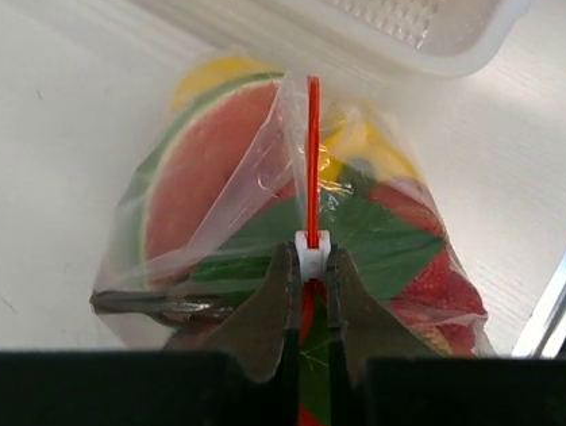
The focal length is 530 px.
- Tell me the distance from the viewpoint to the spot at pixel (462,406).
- 3.8 cm
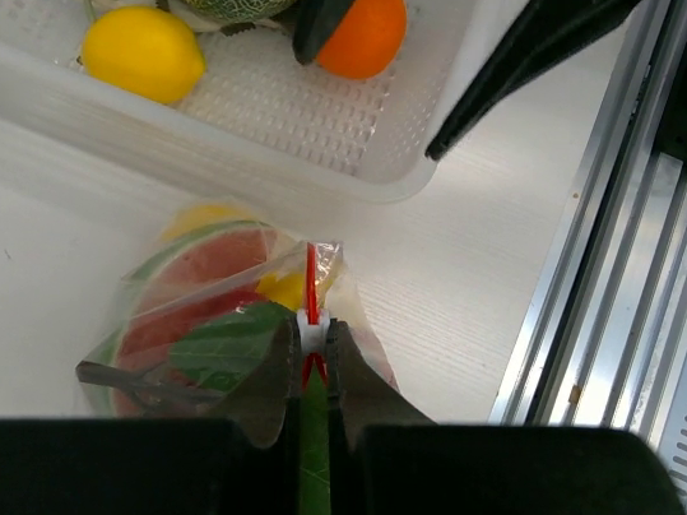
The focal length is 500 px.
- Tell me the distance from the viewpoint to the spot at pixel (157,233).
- 38.4 cm
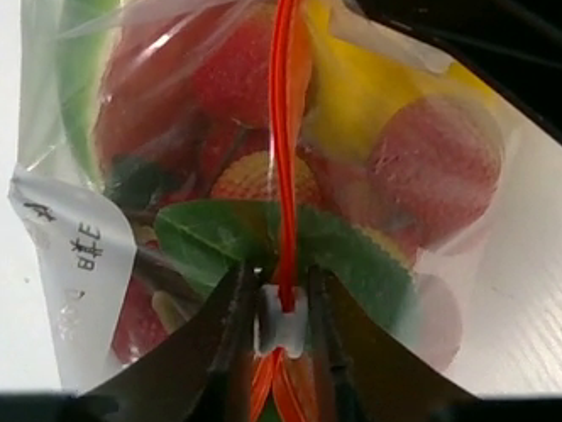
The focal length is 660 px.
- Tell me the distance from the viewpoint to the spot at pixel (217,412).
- 8.3 cm
